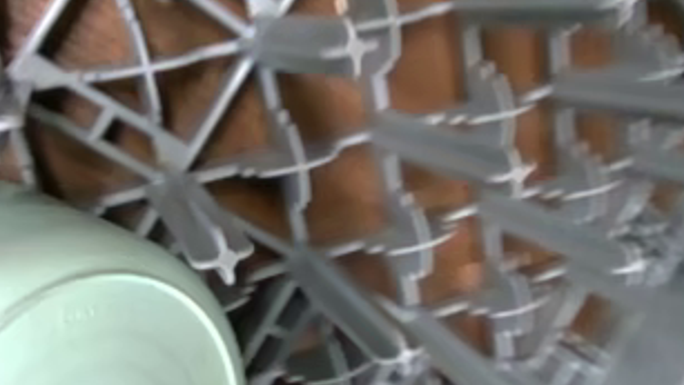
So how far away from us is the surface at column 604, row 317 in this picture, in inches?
12.2

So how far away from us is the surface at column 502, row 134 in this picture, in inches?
10.2

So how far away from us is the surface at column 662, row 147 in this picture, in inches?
11.1

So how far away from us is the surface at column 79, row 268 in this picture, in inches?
5.7

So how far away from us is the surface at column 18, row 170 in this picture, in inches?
8.4

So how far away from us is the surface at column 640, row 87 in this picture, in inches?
9.1

